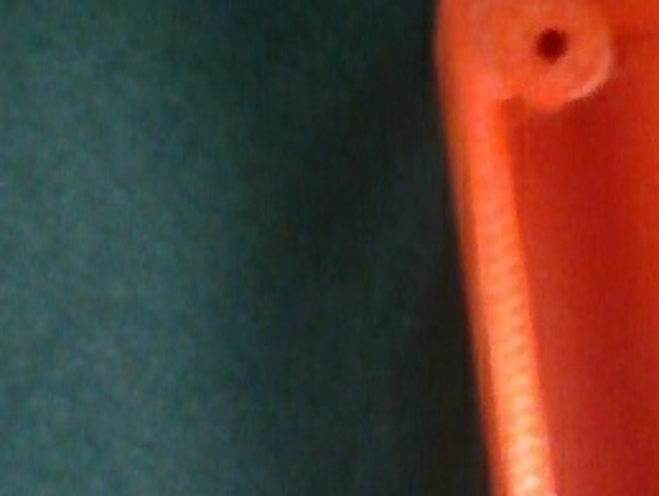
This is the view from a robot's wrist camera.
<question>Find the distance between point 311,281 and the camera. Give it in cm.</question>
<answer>19.9 cm</answer>
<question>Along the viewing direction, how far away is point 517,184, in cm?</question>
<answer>19.5 cm</answer>
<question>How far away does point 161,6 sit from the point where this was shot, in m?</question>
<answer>0.198 m</answer>
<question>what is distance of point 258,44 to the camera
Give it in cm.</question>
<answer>19.8 cm</answer>
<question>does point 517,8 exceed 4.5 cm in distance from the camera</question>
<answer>yes</answer>
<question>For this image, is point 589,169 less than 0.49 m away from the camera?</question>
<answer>yes</answer>
